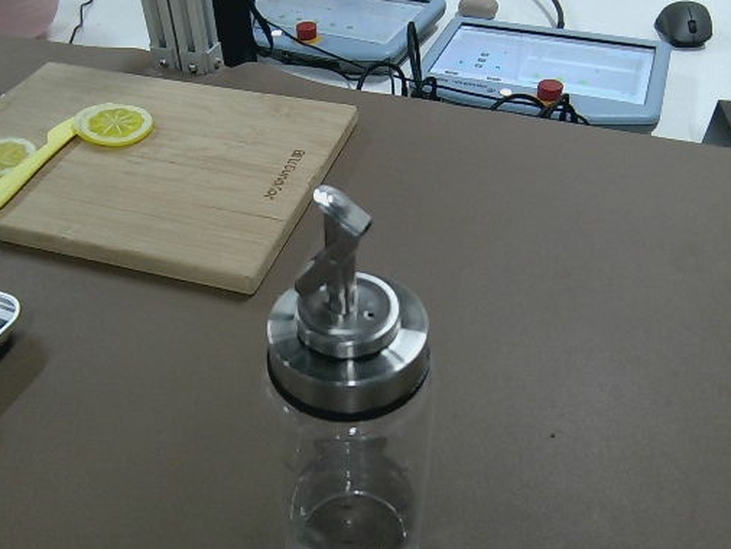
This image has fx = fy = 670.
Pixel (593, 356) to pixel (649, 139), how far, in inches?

10.6 inches

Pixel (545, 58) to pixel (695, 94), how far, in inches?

7.7 inches

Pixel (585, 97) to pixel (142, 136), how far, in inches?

20.3 inches

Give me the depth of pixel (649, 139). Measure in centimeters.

59.2 centimeters

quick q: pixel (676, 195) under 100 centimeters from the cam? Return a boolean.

True

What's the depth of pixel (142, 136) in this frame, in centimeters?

56.3 centimeters

